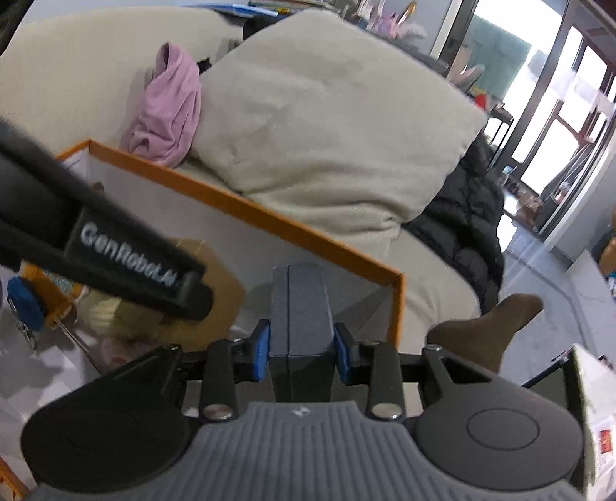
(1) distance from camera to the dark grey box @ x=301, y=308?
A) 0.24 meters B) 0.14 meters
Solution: B
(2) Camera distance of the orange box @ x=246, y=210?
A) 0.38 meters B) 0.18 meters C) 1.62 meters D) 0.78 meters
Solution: B
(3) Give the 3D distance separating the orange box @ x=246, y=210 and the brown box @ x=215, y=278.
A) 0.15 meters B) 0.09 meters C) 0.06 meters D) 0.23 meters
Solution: C
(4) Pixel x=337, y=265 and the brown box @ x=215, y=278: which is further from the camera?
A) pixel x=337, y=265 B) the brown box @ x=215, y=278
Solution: A
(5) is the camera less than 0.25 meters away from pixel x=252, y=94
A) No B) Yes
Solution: A
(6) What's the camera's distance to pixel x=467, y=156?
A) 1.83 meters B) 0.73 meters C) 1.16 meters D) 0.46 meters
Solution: D
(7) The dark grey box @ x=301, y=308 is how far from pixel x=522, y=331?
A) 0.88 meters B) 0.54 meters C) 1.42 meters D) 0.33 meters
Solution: C
